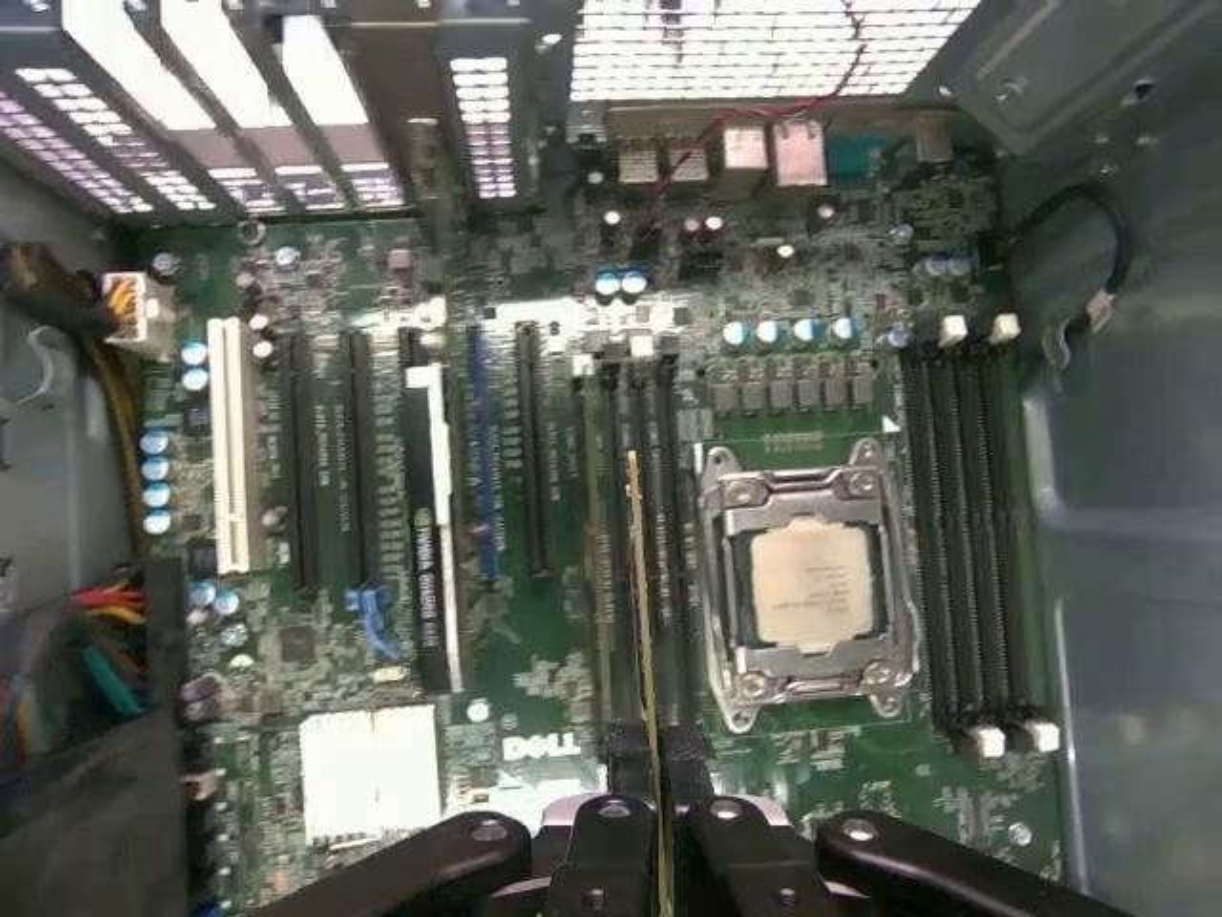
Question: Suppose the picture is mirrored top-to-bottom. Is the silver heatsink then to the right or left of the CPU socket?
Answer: left

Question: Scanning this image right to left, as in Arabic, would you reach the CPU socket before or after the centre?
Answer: before

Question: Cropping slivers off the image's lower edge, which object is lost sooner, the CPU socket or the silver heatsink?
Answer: the silver heatsink

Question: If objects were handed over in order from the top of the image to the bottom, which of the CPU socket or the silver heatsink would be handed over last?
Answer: the silver heatsink

